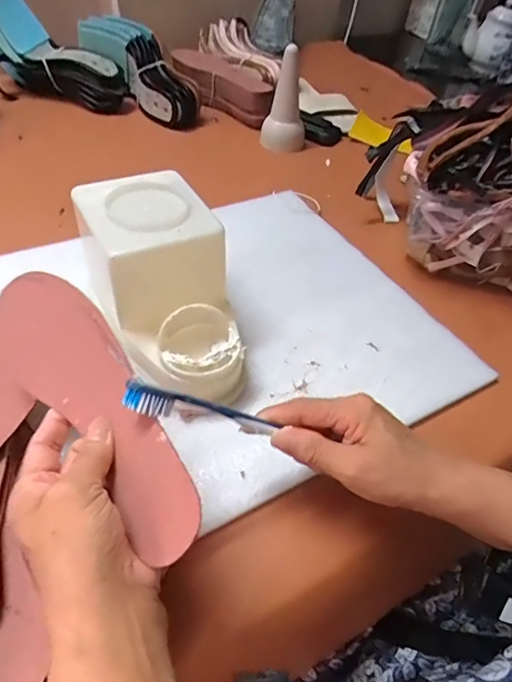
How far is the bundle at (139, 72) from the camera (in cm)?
78.0
